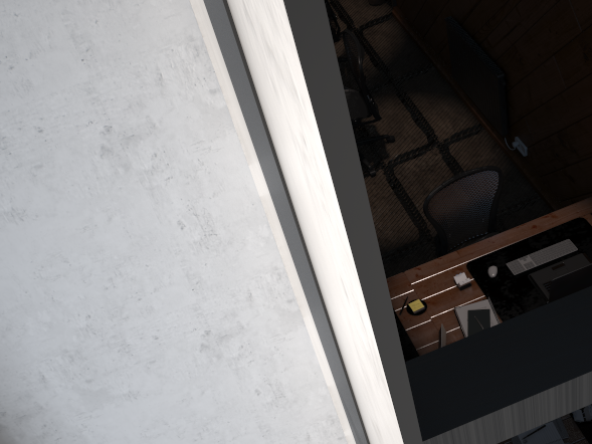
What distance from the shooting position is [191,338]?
1222 mm

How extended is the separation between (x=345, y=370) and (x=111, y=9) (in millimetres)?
437

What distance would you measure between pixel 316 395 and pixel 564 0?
15.5 ft

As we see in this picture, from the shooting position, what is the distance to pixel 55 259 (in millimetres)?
1074

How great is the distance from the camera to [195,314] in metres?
1.20

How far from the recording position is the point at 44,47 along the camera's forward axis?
0.91m

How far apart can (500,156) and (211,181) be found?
6.66m

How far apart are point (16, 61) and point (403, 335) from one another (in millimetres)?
4640

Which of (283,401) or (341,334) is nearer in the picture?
(341,334)

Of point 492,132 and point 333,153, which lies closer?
point 333,153

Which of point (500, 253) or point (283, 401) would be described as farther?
point (500, 253)

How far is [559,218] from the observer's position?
18.9ft

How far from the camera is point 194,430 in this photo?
1.35 metres

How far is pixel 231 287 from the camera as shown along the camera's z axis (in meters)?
1.19

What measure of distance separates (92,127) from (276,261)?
0.32 meters

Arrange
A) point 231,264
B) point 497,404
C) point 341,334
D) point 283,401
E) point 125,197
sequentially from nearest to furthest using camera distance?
point 341,334 → point 497,404 → point 125,197 → point 231,264 → point 283,401

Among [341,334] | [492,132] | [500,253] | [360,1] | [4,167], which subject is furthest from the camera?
[360,1]

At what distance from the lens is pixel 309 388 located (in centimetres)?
137

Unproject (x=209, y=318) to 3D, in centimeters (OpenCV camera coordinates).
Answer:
(-12, 13, 121)

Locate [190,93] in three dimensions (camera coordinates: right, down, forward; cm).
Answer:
(-11, -14, 99)

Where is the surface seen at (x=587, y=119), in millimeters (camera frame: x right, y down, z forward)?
(1899, -670, 5789)

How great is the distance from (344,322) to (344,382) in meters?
0.24

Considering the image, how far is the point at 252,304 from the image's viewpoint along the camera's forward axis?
1.22 metres
